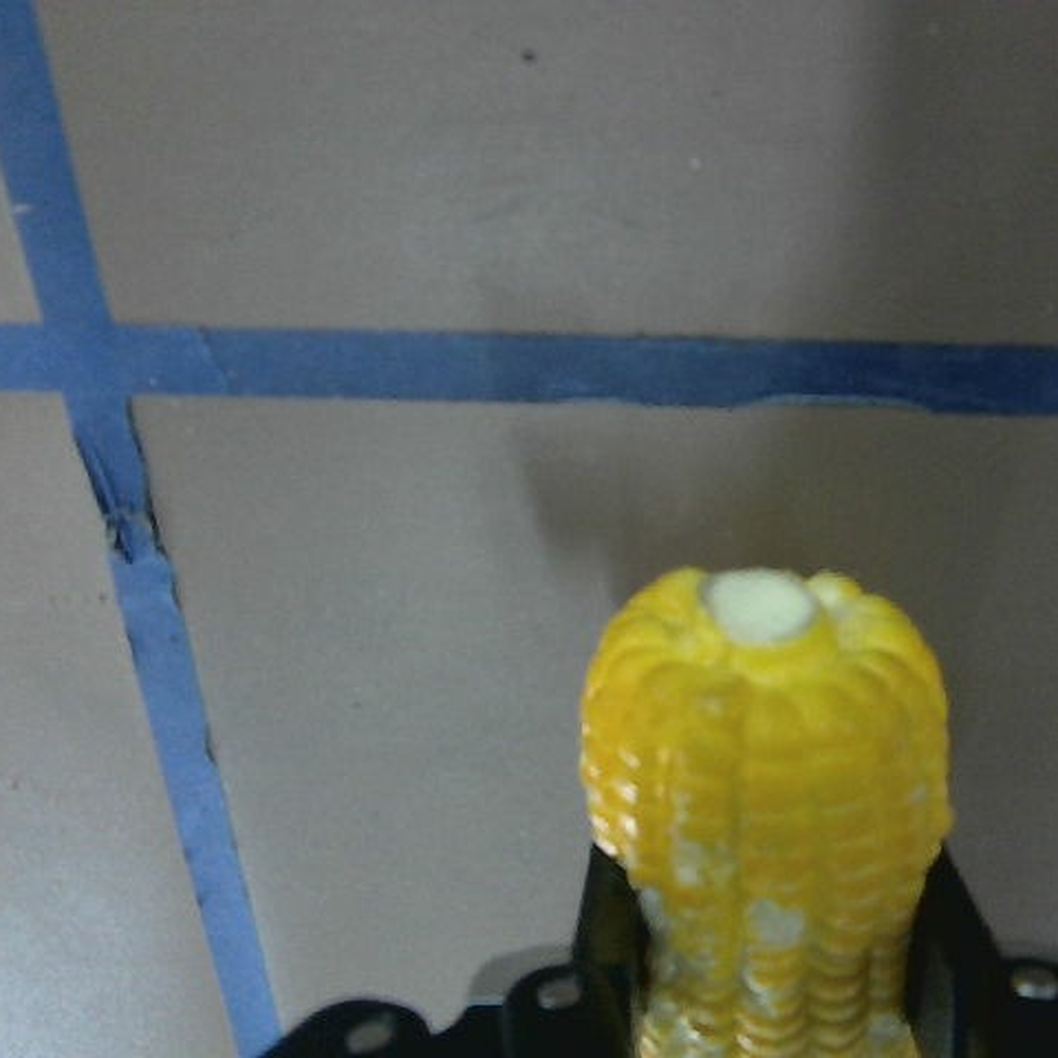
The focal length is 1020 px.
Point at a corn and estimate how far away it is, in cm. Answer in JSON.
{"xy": [763, 706], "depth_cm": 11.6}
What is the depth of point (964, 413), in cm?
14.3
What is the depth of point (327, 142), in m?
0.131
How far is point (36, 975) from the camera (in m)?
0.203
